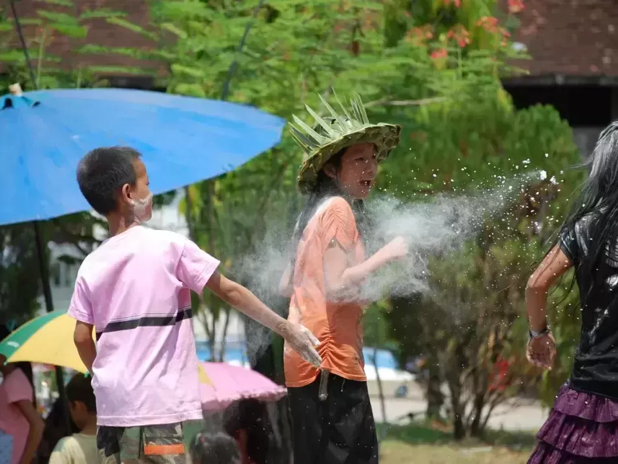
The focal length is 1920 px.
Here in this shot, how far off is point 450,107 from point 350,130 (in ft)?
23.4

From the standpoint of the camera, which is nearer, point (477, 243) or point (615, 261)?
point (615, 261)

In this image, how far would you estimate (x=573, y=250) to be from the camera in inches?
244

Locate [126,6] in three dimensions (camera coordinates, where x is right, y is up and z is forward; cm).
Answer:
(-163, 202, 1712)

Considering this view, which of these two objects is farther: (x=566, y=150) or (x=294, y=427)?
(x=566, y=150)

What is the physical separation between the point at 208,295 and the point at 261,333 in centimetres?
303

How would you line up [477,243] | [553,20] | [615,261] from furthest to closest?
1. [553,20]
2. [477,243]
3. [615,261]

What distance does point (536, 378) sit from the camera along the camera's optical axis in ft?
45.6

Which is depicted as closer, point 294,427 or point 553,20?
point 294,427

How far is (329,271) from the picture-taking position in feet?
22.8

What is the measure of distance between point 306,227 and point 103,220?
7025 mm

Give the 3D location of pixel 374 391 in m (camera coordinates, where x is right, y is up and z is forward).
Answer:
(0.59, -1.43, 17.13)

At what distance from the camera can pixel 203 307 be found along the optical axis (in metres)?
12.9

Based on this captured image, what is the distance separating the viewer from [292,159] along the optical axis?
1307cm

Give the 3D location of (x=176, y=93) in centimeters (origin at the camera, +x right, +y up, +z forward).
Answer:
(-93, 97, 1344)

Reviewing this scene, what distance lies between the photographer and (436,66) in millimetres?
14600

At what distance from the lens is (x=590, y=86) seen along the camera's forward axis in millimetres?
22745

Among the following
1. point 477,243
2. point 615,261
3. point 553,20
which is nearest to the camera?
point 615,261

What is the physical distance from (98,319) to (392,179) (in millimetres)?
6983

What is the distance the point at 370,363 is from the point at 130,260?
11.8ft

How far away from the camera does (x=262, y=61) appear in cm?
1259

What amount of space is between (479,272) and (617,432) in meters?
6.88

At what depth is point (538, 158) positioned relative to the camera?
13731 mm
